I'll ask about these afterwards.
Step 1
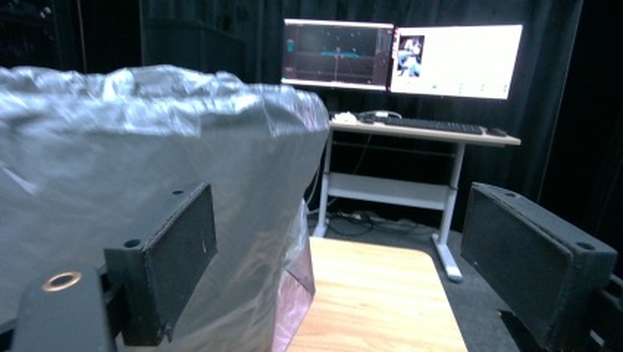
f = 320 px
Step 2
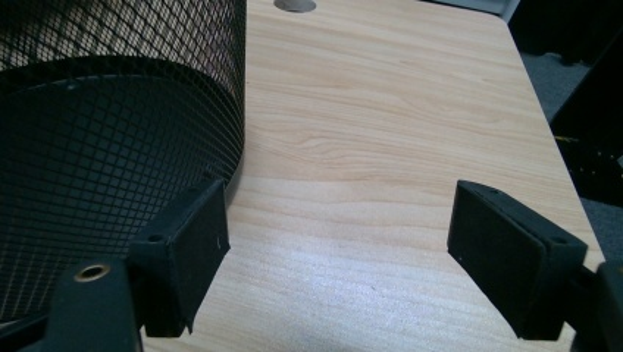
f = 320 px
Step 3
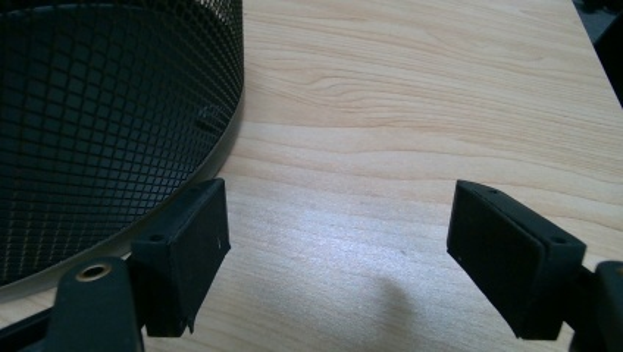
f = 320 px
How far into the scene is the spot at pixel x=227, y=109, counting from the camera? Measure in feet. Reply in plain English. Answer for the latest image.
In camera coordinates, the spot at pixel x=227, y=109 has a depth of 0.5 feet.
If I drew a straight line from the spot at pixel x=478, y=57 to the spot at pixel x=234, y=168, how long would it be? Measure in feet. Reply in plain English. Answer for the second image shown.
A straight line from the spot at pixel x=478, y=57 to the spot at pixel x=234, y=168 would be 0.9 feet long.
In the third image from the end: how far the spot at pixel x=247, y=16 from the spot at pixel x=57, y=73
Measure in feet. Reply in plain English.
The spot at pixel x=247, y=16 and the spot at pixel x=57, y=73 sit about 6.8 feet from each other.
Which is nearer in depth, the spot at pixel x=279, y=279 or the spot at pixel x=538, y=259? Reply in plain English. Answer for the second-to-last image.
In the depth comparison of the spot at pixel x=279, y=279 and the spot at pixel x=538, y=259, the closer one is the spot at pixel x=538, y=259.
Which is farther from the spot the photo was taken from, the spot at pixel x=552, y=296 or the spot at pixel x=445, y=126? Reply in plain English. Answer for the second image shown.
Given the spot at pixel x=552, y=296 and the spot at pixel x=445, y=126, the farther one from the lens is the spot at pixel x=445, y=126.
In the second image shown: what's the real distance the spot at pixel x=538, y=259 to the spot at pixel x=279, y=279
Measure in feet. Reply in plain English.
As the crow flies, the spot at pixel x=538, y=259 to the spot at pixel x=279, y=279 is 0.4 feet.
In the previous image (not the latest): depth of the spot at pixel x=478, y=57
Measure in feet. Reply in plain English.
Looking through the camera, the spot at pixel x=478, y=57 is about 1.0 feet away.
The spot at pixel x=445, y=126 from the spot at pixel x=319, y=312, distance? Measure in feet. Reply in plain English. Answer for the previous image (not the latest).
The 3D distance between the spot at pixel x=445, y=126 and the spot at pixel x=319, y=312 comes to 0.5 feet.
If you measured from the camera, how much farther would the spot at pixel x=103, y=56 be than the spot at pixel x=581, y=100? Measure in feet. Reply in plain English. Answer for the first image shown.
The front-to-back separation from the spot at pixel x=581, y=100 back to the spot at pixel x=103, y=56 is 1.1 feet.
